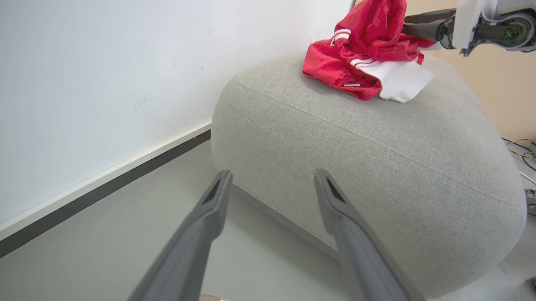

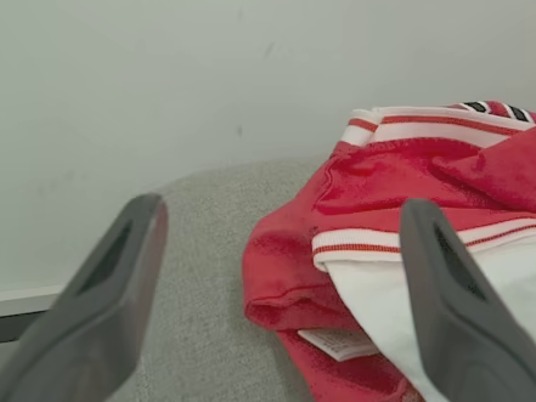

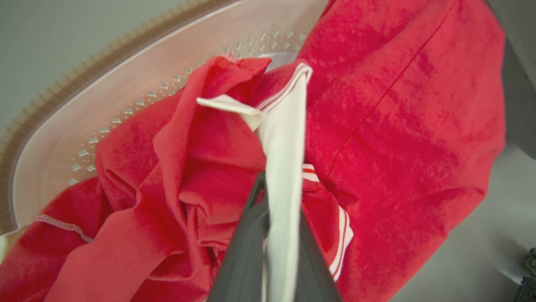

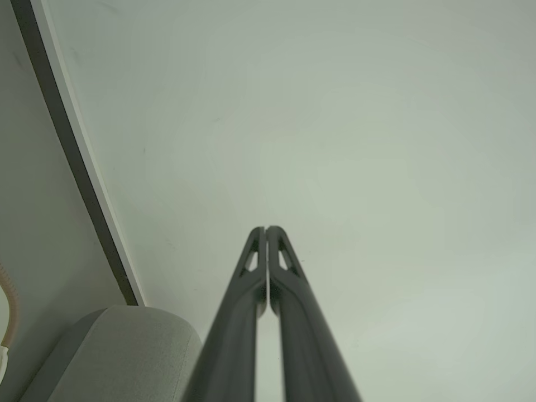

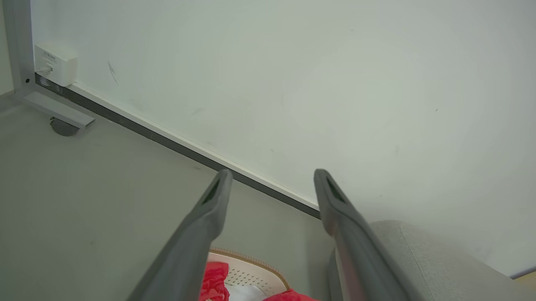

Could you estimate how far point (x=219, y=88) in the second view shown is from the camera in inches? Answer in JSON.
{"answer_in": 24.5}
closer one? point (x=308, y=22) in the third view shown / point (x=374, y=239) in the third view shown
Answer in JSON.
{"answer": "point (x=374, y=239) in the third view shown"}
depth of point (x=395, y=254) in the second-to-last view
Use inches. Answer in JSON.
{"answer_in": 30.7}
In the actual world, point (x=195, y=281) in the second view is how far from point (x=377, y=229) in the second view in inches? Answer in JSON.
{"answer_in": 4.7}
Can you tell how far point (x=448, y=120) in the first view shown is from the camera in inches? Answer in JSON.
{"answer_in": 12.9}
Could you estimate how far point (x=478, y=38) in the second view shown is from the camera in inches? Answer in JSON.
{"answer_in": 26.2}
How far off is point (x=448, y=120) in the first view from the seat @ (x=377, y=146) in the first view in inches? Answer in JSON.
{"answer_in": 5.8}
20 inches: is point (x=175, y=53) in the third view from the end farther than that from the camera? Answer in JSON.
{"answer": false}
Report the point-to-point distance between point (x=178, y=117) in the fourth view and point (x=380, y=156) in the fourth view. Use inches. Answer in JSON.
{"answer_in": 18.3}
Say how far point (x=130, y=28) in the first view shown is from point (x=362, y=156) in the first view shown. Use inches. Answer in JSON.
{"answer_in": 19.6}
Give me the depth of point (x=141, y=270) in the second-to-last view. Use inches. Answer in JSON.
{"answer_in": 32.8}
